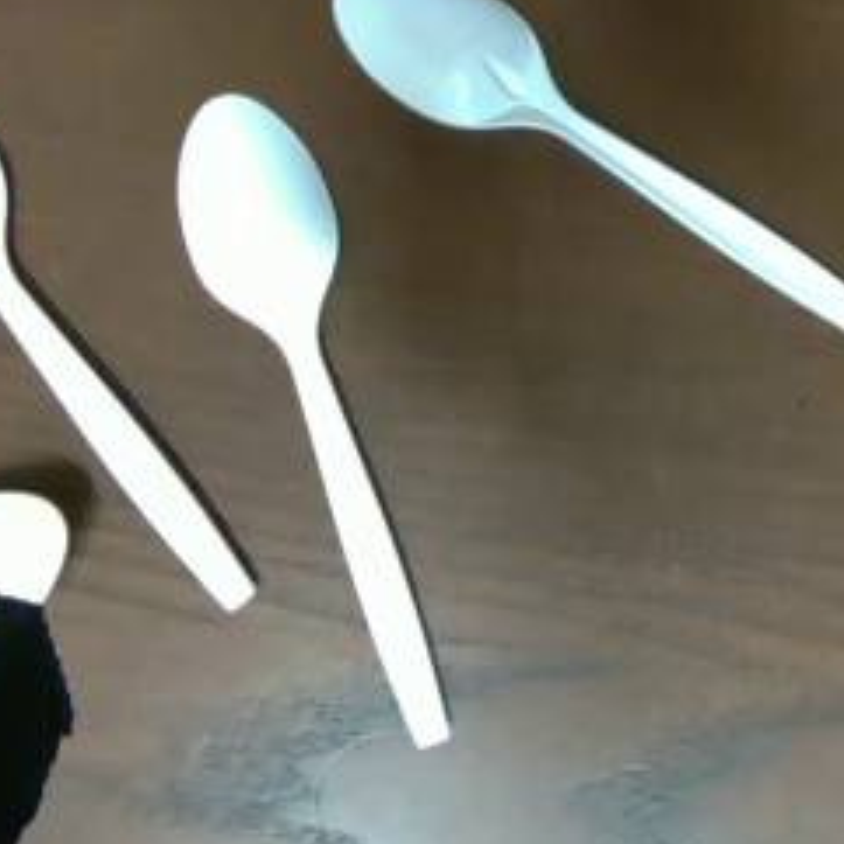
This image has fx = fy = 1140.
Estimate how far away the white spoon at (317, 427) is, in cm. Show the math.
True span ~ 15.4 cm
Endpoints: (222, 96), (393, 692)
Apparent span = sqrt((393 - 222)**2 + (692 - 96)**2) = 620 px
Distance from the camera = focal length * true span / apparent span = 1140 * 15.4 / 620 = 28.3 cm
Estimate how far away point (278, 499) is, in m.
0.28
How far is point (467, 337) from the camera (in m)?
0.29
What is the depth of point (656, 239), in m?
0.29
